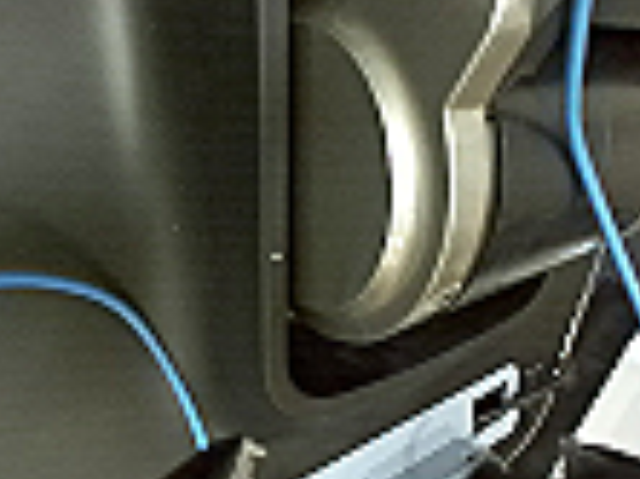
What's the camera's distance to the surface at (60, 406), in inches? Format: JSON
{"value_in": 6.8}
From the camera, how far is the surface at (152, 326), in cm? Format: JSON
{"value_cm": 19.0}
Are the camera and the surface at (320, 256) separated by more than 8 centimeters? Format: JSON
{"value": true}
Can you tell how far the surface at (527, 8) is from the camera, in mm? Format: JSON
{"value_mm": 123}
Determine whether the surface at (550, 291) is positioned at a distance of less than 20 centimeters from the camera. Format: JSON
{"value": false}
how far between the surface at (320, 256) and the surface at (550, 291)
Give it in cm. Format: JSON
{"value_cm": 25.1}
